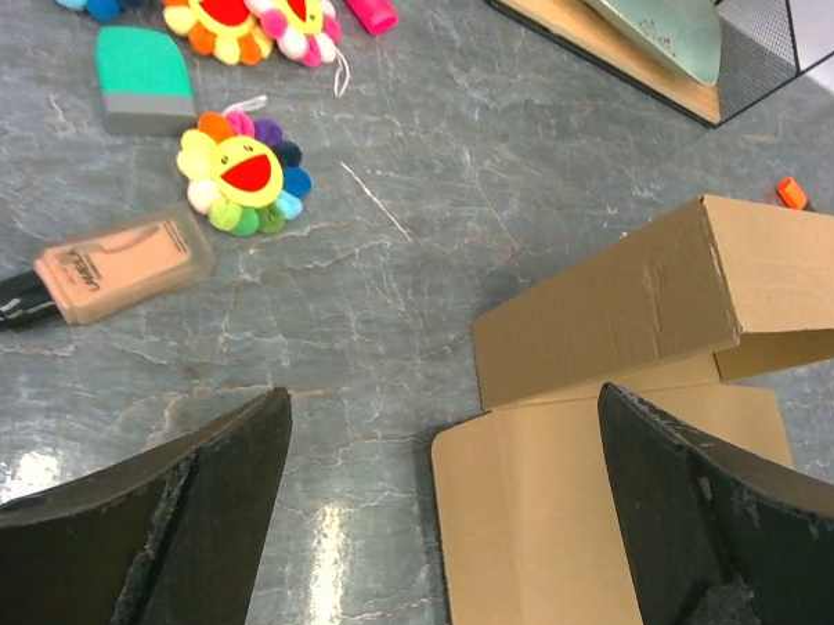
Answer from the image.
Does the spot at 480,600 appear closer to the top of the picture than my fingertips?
No
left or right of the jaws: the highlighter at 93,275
Left
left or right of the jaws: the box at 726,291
Right
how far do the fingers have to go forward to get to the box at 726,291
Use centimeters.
6.6 cm
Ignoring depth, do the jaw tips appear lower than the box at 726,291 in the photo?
Yes
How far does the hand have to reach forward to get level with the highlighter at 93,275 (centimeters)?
9.0 cm
